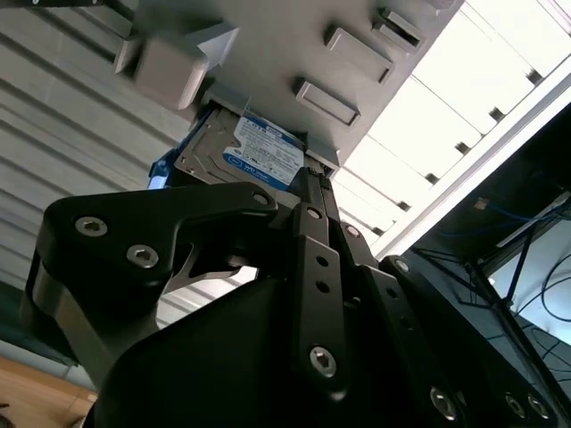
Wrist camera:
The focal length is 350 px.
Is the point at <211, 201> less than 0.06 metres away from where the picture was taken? no
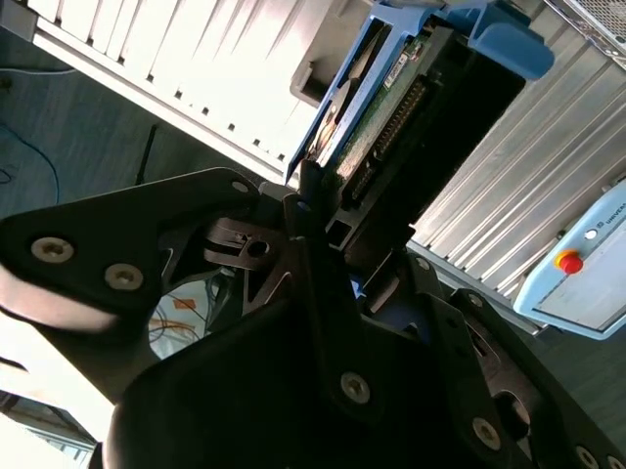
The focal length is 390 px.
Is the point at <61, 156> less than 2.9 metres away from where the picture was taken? yes
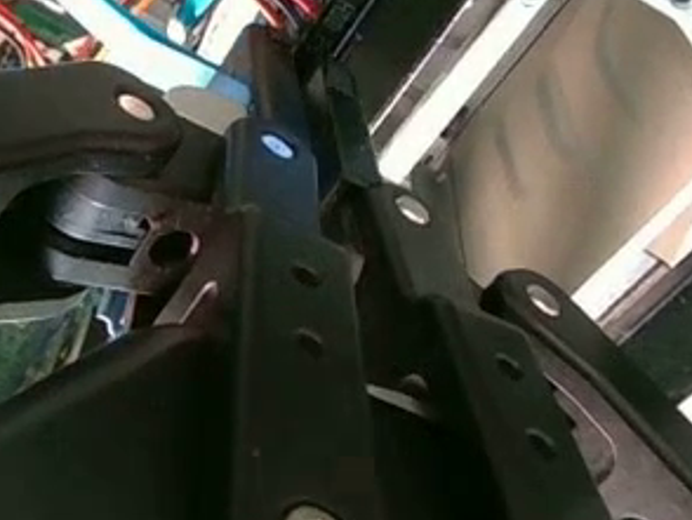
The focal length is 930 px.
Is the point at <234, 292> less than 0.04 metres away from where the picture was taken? no
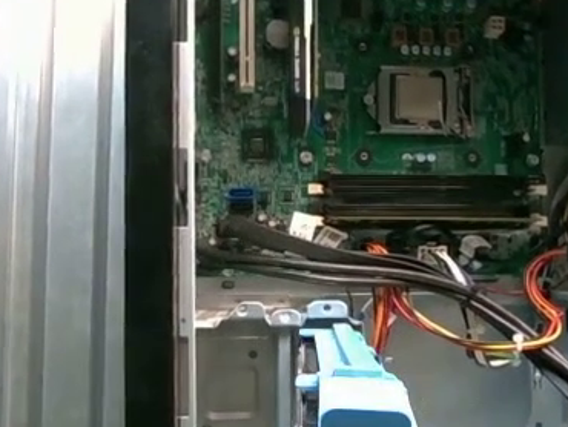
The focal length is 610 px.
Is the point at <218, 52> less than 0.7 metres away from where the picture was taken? yes
